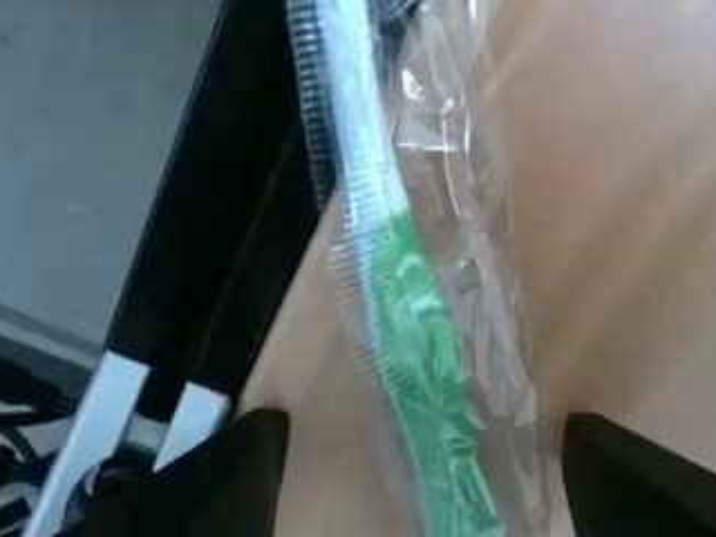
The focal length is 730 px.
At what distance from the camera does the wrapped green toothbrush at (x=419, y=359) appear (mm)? 78
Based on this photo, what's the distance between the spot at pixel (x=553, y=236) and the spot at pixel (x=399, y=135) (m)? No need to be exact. 0.02
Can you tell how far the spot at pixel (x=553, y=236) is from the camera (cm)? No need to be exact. 7
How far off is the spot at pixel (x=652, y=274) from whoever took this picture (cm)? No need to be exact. 7
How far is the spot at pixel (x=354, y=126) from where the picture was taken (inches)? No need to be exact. 3
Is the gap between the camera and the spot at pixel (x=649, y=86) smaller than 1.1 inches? no
